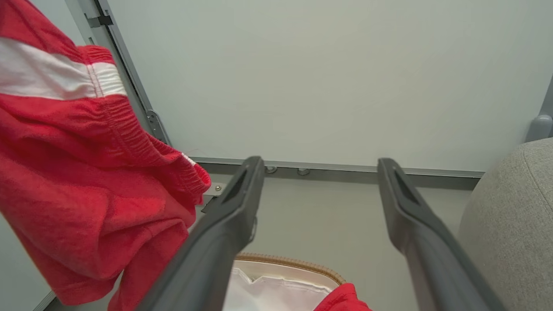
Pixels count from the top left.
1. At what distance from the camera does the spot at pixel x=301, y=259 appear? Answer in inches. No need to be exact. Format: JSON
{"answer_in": 25}
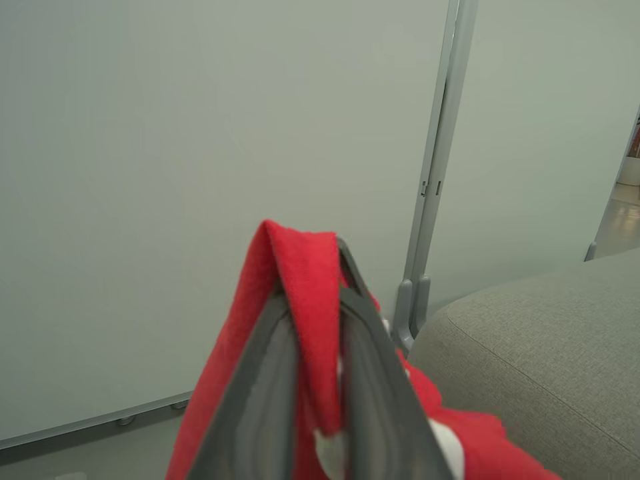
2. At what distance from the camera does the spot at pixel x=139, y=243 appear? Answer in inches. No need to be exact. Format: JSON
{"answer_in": 20}
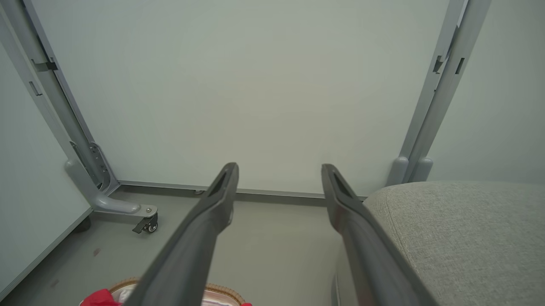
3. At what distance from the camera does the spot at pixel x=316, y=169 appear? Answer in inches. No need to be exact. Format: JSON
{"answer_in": 25}
